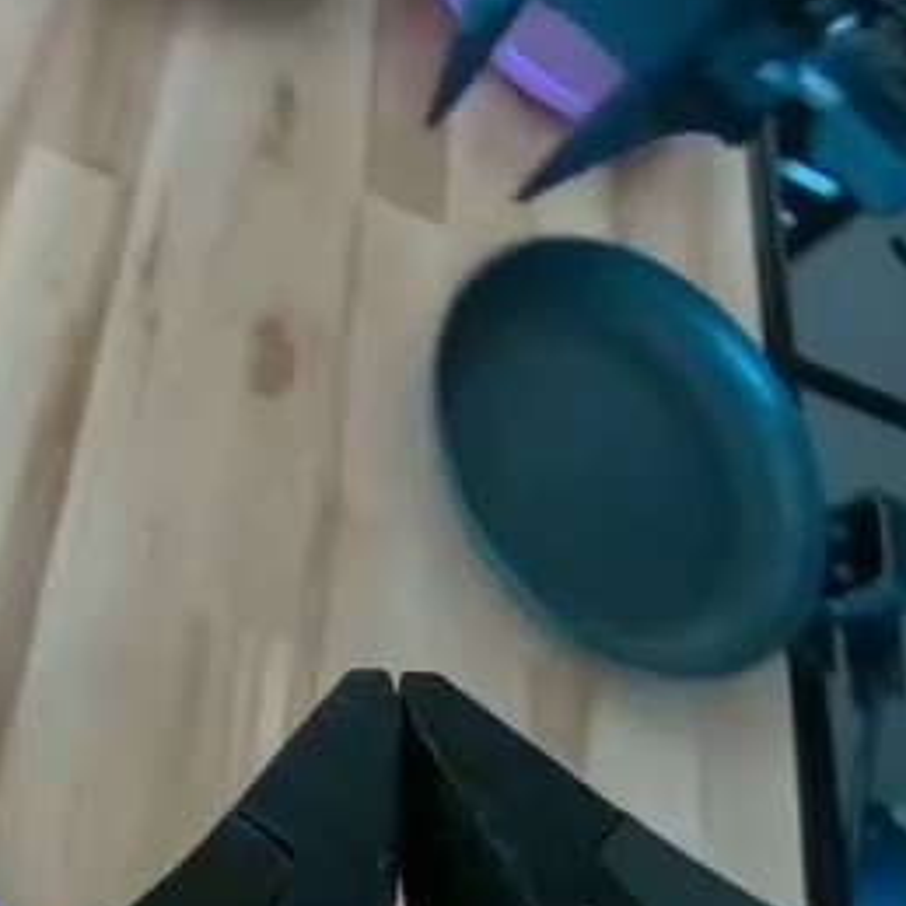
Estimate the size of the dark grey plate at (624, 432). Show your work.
Physical size ≈ 19.7 cm
Edge pixels: (523, 246), (734, 669)
Size in the image = √((734 - 523)² + (669 - 246)²) = 473 px
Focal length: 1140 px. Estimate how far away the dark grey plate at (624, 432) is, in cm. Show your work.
Distance from the camera = focal length × physical size / size in the image = 1140 × 19.7 / 473 = 47.5 cm
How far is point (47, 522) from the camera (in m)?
0.374
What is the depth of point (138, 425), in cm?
40.2
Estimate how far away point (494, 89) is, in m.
0.553
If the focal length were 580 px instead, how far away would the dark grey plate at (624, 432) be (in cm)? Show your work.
Distance from the camera = focal length × physical size / size in the image = 580 × 19.7 / 473 = 24.2 cm
